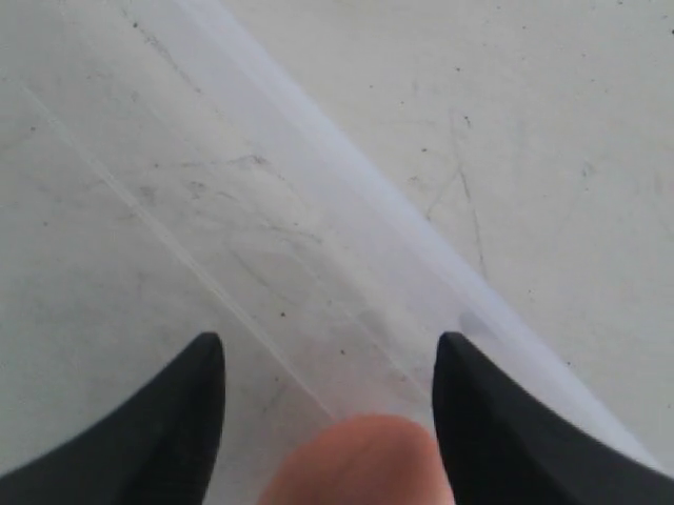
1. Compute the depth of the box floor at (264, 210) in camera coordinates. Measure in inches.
About 6.6 inches.
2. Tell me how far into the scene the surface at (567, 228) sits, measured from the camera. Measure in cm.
About 18.0 centimetres.
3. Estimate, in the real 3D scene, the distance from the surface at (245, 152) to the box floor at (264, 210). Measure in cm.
About 2.1 centimetres.
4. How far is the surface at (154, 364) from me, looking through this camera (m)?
About 0.158 metres.
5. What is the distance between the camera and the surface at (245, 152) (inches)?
About 6.7 inches.
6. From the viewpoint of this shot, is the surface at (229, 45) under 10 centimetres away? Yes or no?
No.
